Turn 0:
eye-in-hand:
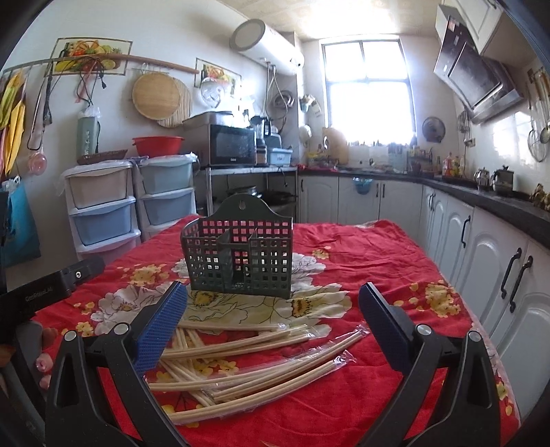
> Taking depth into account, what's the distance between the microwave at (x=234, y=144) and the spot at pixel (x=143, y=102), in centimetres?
68.3 centimeters.
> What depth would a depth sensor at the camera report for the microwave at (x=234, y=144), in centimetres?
127.1 centimeters.
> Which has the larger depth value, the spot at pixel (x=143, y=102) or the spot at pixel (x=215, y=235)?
The spot at pixel (x=143, y=102).
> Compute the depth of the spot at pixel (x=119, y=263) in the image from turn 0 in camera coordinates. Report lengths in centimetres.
41.9 centimeters.
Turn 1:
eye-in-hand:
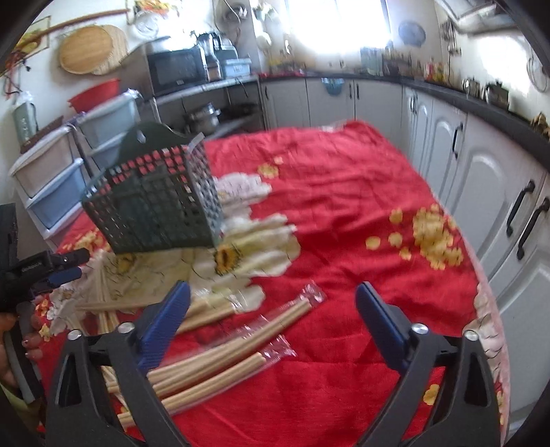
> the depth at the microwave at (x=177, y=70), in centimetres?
84.0 centimeters.
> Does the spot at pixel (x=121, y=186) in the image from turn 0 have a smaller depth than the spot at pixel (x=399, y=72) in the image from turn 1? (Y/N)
Y.
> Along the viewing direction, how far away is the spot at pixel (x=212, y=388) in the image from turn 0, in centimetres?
15.7 centimeters.
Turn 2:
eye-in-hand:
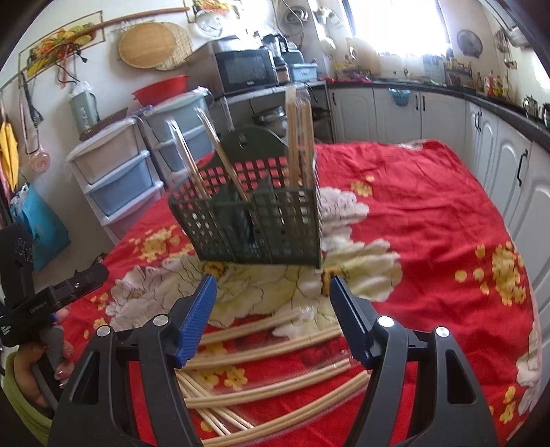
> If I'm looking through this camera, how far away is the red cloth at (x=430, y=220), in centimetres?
23.9 centimeters.
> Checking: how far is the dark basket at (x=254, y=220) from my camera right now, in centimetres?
22.5 centimeters.
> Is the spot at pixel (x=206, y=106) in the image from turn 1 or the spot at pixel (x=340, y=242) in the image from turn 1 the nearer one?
The spot at pixel (x=340, y=242) in the image from turn 1.
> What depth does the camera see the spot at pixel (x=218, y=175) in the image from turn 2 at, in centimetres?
27.9 centimeters.
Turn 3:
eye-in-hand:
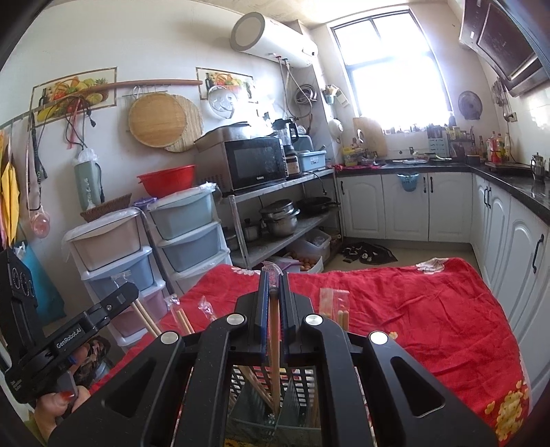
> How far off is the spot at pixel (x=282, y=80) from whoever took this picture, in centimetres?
181.4 centimeters.
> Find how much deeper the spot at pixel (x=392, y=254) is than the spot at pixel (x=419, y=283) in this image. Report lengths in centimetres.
122.4 centimeters.
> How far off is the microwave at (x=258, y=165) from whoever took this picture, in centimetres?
111.9 centimeters.
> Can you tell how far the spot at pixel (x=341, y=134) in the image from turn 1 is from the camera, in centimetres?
47.2 centimeters.
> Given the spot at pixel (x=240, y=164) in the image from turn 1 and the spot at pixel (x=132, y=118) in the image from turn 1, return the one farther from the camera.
The spot at pixel (x=132, y=118) in the image from turn 1.
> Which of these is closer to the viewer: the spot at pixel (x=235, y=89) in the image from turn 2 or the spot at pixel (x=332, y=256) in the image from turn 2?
The spot at pixel (x=332, y=256) in the image from turn 2.
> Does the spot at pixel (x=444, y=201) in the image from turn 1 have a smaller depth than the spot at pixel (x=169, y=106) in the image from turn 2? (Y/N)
Y.
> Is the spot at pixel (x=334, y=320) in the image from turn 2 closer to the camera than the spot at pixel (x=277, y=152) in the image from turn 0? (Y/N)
Y.
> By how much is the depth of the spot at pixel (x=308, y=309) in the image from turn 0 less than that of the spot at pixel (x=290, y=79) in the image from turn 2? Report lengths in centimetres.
94.8 centimeters.
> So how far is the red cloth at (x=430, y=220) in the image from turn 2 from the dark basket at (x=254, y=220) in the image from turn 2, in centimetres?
24.3 centimeters.
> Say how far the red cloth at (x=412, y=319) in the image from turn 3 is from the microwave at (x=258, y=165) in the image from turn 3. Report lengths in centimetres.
102.1 centimeters.
